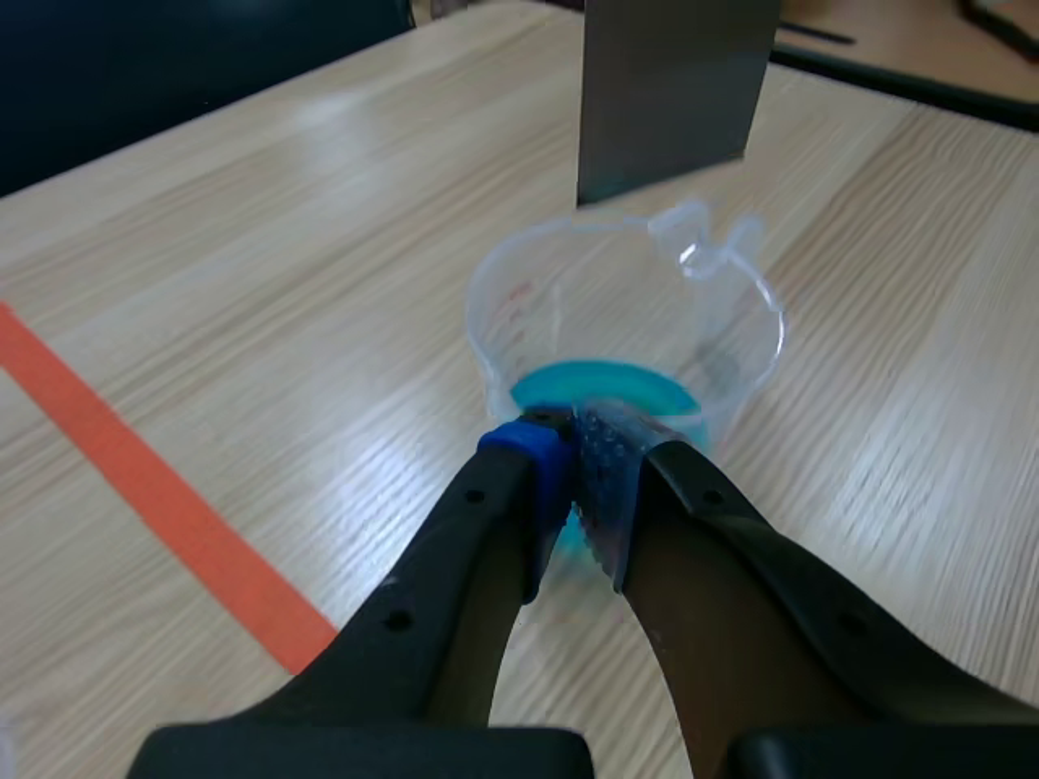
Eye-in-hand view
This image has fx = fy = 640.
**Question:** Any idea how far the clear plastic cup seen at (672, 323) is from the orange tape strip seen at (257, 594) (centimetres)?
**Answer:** Around 17.4 centimetres, point to point.

